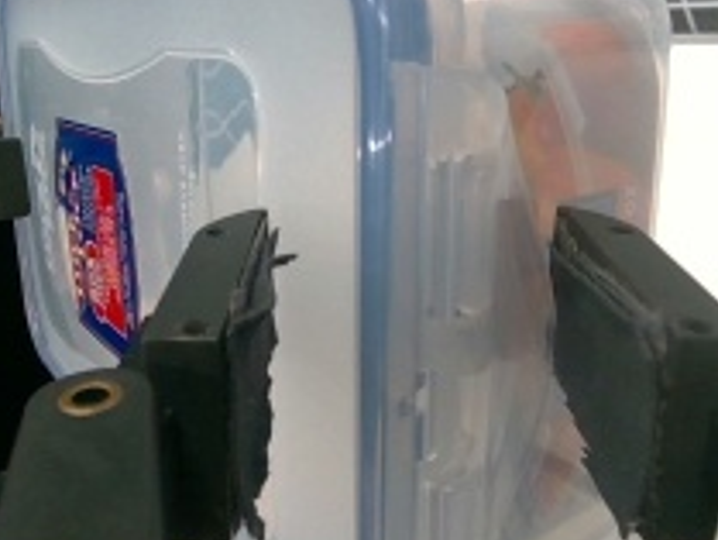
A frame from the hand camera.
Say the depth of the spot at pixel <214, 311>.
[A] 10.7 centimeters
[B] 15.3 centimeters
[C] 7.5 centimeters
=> C
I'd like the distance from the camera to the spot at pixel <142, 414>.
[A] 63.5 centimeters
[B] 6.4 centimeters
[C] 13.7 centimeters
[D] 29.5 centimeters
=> B
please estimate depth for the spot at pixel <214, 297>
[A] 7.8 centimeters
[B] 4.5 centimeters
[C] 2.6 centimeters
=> A
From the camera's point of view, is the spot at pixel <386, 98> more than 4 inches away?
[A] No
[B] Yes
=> A
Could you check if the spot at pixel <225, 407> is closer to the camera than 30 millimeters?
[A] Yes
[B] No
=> B
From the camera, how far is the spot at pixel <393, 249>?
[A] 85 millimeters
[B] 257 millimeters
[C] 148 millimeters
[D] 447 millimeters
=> A
